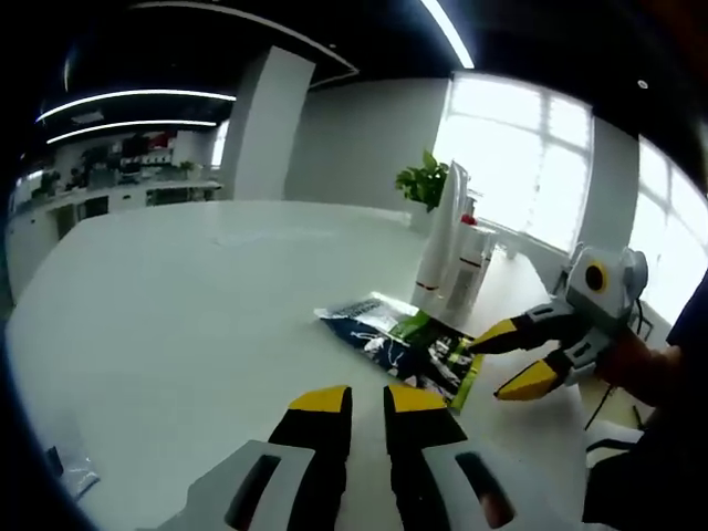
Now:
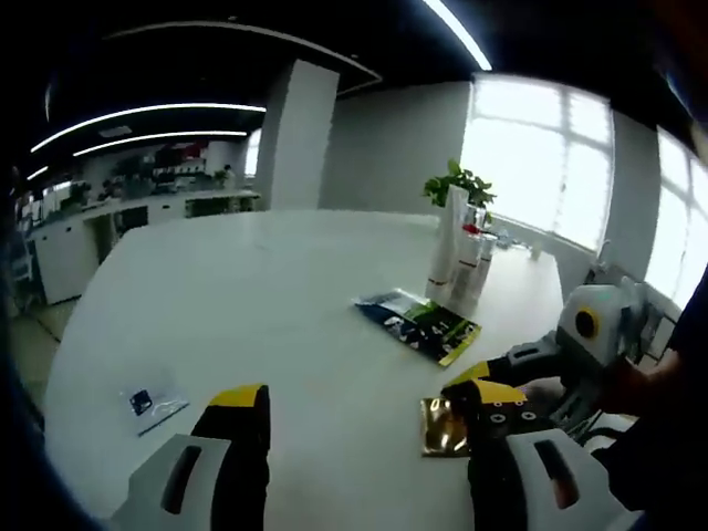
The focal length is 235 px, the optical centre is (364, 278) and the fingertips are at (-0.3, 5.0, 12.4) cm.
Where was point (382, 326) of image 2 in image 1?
[360, 351]
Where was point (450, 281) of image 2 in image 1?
[444, 285]
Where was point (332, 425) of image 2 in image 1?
out of view
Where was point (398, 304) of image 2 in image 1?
[380, 317]
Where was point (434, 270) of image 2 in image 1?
[425, 271]
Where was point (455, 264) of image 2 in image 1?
[453, 264]
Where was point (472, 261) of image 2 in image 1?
[476, 260]
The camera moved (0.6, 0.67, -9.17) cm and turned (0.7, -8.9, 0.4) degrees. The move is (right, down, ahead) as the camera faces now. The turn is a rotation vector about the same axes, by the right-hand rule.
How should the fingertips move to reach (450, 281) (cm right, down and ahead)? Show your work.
In image 1: (444, 285)
Lens distortion: small
Without the rotation = (444, 285) rotated by (-0.7, 8.9, -0.4) degrees = (487, 288)
Shift in x = 487 - 450 = 37 px
Pixels from centre = 487 - 364 = 123 px
Depth = (focal length · move right - pixels from centre · move ahead) / shift = (235 · 0.6 - 123 · (-9.17)) / 37 = (141 - (-1127.91)) / 37 = 1268.91 / 37 = 34.3 cm
Right of the camera ≈ 13.2 cm
Down from the camera ≈ 0.4 cm
Offset = (right, down, depth) - fingertips = (13.2, 0.4, 34.3) - (-0.3, 5.0, 12.4) = (13.5, -4.6, 21.9) cm
Between the fingers? no
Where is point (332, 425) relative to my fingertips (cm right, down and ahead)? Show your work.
In image 1: out of view, so can't triangulate
Depth ≈ 14.7 cm
Right of the camera ≈ -2.4 cm
Down from the camera ≈ 10.7 cm
Offset = (right, down, depth) - fingertips = (-2.4, 10.7, 14.7) - (-0.3, 5.0, 12.4) = (-2.1, 5.7, 2.3) cm
Between the fingers? no
